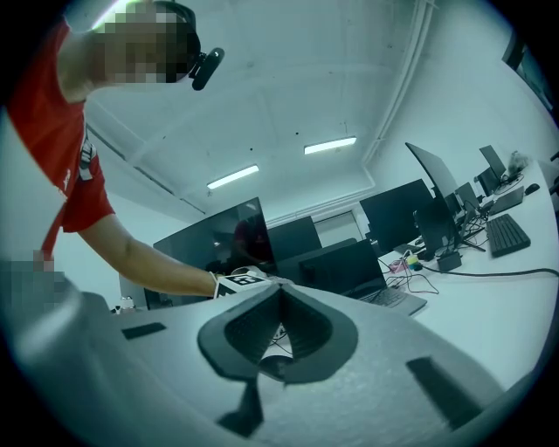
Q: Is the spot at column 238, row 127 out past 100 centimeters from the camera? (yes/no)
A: yes
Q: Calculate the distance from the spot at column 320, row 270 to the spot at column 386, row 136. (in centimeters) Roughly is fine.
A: 364 centimeters
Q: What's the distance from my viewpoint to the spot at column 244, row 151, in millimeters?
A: 2797 millimeters
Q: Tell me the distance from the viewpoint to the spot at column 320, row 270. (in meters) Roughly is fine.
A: 0.52 meters
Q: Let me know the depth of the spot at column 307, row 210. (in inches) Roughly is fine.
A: 137 inches
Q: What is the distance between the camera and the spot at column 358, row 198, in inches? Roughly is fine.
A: 134 inches
